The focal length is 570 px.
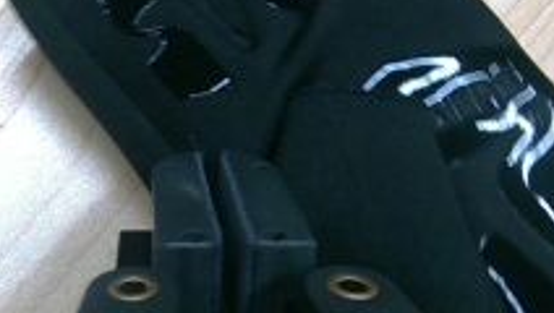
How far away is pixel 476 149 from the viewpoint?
0.406 ft

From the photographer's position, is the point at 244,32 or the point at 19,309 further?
the point at 244,32

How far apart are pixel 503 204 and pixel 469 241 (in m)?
0.012

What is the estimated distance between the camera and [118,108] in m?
0.112

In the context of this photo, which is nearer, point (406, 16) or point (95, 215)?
point (95, 215)

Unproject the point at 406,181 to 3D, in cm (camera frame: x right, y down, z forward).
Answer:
(2.4, 0.5, 11.4)

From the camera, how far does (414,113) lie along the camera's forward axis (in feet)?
0.407

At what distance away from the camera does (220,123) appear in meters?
0.108

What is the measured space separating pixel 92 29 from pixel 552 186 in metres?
0.100

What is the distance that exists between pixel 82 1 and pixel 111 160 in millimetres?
39

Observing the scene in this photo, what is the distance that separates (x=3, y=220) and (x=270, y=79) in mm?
59

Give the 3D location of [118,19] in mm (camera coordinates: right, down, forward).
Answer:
(-33, -28, 116)

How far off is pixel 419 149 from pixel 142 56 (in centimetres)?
5.8

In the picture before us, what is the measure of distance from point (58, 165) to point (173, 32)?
0.116 feet

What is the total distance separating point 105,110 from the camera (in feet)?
0.379

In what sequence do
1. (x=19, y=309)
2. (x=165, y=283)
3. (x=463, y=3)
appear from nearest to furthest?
1. (x=165, y=283)
2. (x=19, y=309)
3. (x=463, y=3)

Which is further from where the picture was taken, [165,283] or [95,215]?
[95,215]

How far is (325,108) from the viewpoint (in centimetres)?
11.9

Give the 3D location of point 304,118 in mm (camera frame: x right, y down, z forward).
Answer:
(5, -7, 116)

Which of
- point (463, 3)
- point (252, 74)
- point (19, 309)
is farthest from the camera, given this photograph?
point (463, 3)

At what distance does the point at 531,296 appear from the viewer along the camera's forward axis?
0.112m

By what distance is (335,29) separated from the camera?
0.424ft

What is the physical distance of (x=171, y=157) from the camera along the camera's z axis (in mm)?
103
